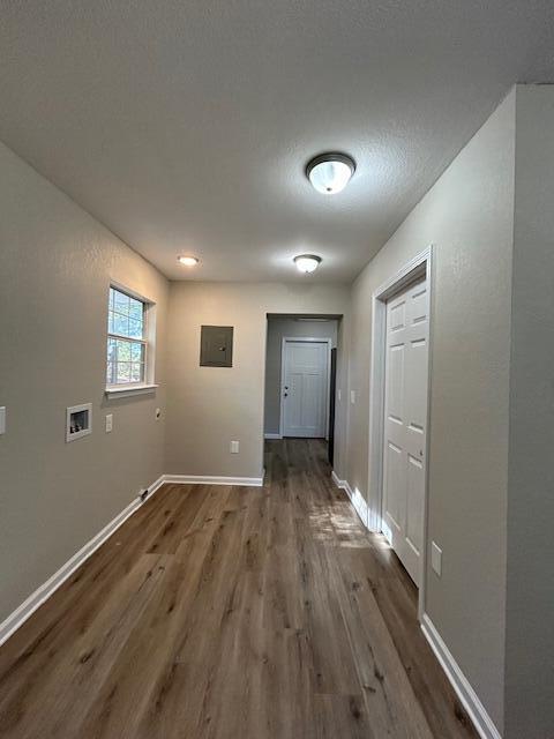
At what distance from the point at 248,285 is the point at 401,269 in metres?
2.01

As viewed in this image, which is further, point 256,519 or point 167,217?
point 256,519

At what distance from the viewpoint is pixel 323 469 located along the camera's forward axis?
4590 millimetres

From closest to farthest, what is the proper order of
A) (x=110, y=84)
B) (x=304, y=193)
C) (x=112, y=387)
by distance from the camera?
(x=110, y=84), (x=304, y=193), (x=112, y=387)

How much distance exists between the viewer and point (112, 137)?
144 cm

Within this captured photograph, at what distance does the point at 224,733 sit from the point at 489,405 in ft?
5.00

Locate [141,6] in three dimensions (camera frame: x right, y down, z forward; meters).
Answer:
(-0.38, -1.02, 0.92)

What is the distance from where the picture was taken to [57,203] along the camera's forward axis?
1872 millimetres

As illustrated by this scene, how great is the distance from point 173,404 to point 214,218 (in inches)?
90.8

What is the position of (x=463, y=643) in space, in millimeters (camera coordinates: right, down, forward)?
(756, 1111, 1331)

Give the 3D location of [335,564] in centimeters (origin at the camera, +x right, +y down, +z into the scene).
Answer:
(40, 134, 227)

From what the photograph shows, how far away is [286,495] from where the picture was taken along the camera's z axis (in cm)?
354

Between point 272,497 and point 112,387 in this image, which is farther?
point 272,497

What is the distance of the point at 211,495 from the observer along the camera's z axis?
3443mm

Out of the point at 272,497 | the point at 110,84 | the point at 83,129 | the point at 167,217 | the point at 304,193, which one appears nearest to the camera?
the point at 110,84

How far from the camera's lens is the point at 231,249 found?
2.74 metres

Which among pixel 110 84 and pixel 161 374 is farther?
pixel 161 374

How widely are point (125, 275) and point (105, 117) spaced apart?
150 cm

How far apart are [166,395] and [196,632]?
2550mm

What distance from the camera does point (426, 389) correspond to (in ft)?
5.84

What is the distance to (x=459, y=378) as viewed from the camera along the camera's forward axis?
1431 millimetres

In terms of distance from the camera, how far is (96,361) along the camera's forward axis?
2346mm

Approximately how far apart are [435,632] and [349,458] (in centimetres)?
211
